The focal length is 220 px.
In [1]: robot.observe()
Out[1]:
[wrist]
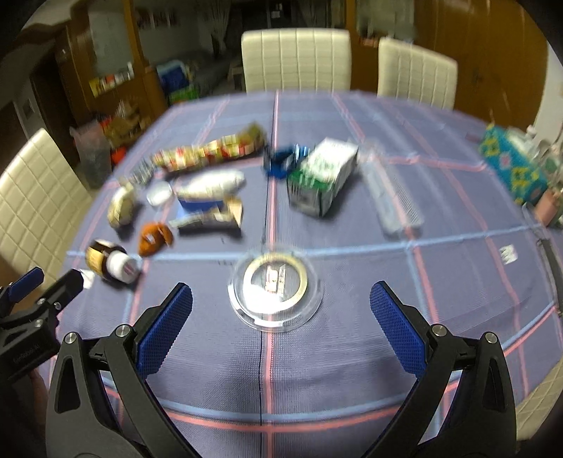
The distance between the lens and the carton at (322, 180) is 23cm.
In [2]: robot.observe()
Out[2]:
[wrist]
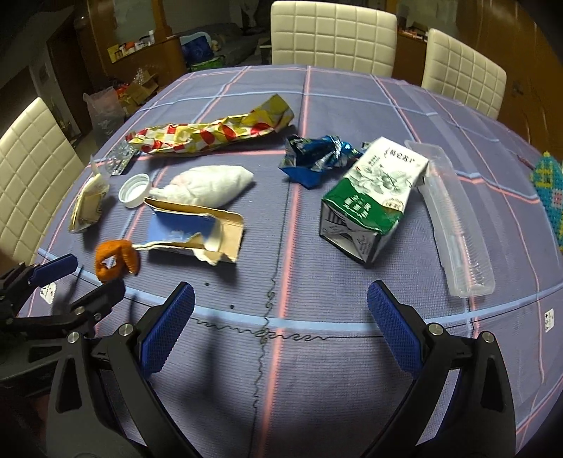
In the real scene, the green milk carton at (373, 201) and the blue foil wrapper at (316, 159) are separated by 7cm, point to point.
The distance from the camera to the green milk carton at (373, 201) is 13cm.
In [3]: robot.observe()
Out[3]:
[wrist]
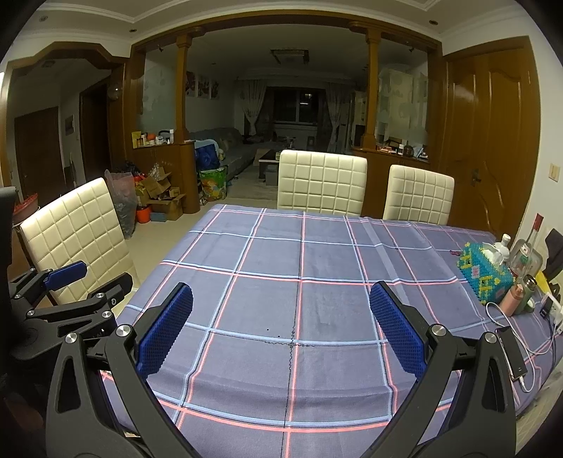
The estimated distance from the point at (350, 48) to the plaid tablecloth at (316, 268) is 381cm.
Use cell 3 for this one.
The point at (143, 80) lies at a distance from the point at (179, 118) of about 101cm.
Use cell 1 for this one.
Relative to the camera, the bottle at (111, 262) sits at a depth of 18cm.
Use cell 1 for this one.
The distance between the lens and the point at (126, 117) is 159cm.
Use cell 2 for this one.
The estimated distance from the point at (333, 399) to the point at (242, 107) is 35cm.
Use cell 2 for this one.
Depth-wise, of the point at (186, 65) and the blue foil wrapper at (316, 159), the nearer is the blue foil wrapper at (316, 159).
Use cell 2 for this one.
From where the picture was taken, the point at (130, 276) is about 14cm away.
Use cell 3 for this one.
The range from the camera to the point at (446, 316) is 35cm.
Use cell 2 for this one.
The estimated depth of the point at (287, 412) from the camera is 9cm.
